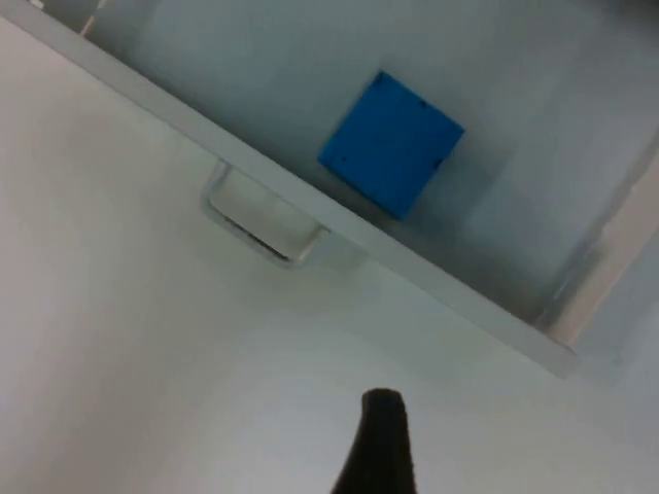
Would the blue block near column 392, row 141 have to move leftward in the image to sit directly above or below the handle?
yes
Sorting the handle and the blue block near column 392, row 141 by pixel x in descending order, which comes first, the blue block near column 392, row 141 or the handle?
the blue block
